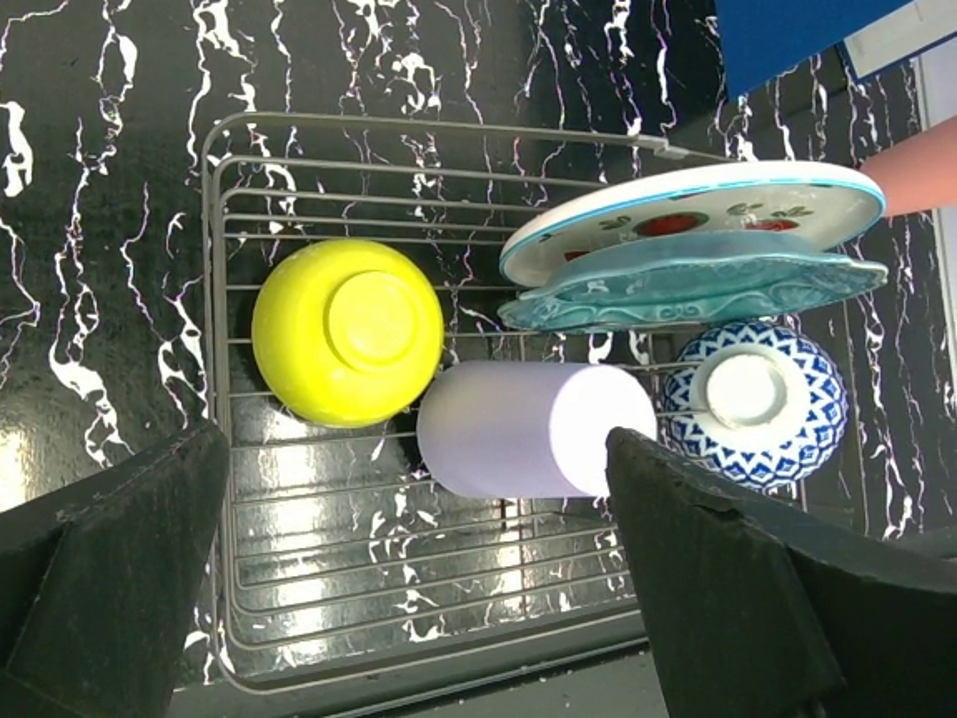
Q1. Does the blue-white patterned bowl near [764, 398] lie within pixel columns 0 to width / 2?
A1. no

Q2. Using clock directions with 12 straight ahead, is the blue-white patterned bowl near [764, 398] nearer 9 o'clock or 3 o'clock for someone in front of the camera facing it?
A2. 9 o'clock

